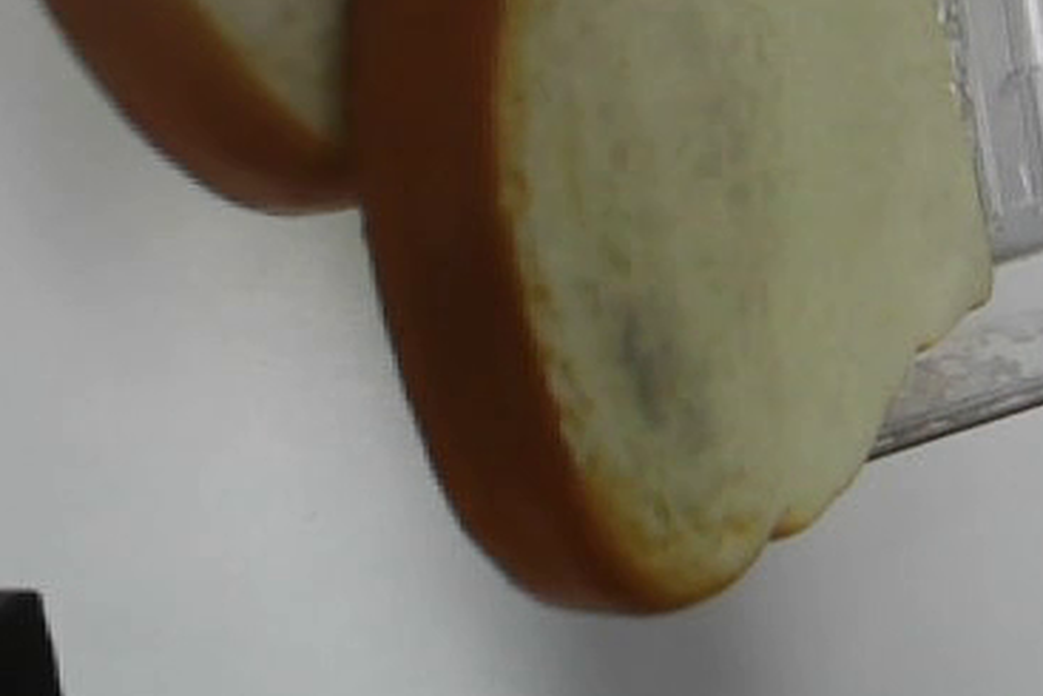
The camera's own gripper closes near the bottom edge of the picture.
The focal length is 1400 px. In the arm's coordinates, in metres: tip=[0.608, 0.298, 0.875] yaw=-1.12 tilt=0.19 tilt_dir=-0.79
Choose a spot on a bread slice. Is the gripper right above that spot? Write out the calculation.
Bread slice: at (660, 126)
Where the gripper would land: (562, 509)
Offset right in the image ≈ 0.015 m
Offset up in the image ≈ 0.038 m
Image right, in the arm's axes = (cos(yaw), sin(yaw)) = (cos(-1.12), sin(-1.12)) = (0.436, -0.900)
Image up, in the arm's axes = (-sin(yaw), cos(yaw)) = (0.900, 0.436)
Move = offset right * image right + offset up * image up = 0.015 * (0.436, -0.900) + 0.038 * (0.900, 0.436) = (0.041, 0.003) m
Target = tip + move = (0.608, 0.298) + (0.041, 0.003) = (0.649, 0.301) m
Length of the move = sqrt(0.041^2 + 0.003^2) = 0.041 m
Lined up (within 0.02 m)? 0.041 >= 0.02, so no
